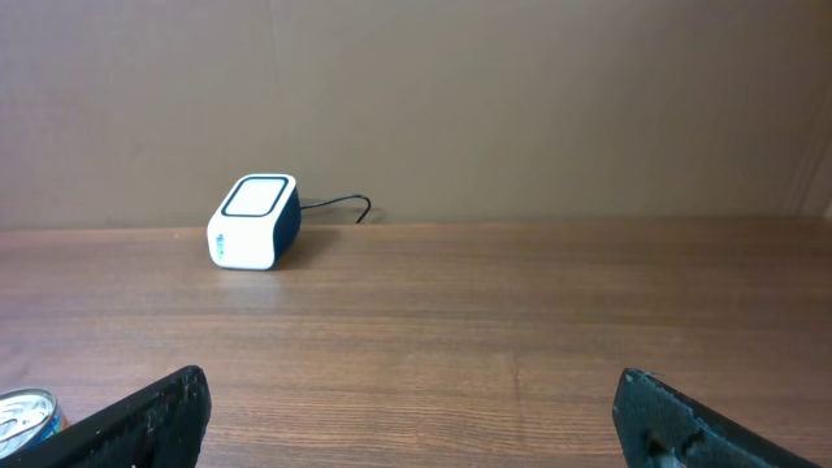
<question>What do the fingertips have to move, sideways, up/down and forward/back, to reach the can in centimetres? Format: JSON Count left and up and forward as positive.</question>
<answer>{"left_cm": 26.2, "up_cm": -16.7, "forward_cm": 13.5}</answer>
